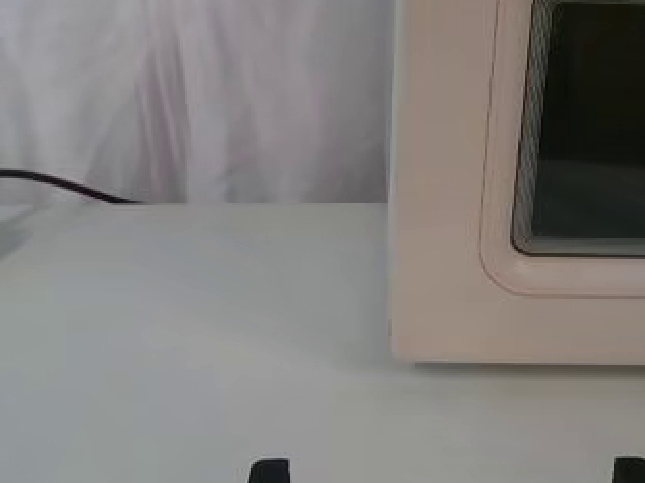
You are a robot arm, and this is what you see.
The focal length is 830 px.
Q1. Nearer to camera: the surface at 548,13, or the surface at 363,367?
A1. The surface at 548,13

Q2. Nearer to camera: the surface at 5,52, or the surface at 401,299?
A2. The surface at 401,299

Q3. Nearer to camera: the surface at 44,187, or the surface at 415,260?
A3. The surface at 415,260

Q4. Find out if the surface at 554,459 is farther than 6 in from the camera
A4. Yes

Q5. Determine the distance from the surface at 548,13 to the surface at 44,187. Report lengths in inches.
A5. ~19 in

Q6. What is the direct line distance between the surface at 554,459 and the surface at 415,260? Report lengths in inches.
A6. ~4 in

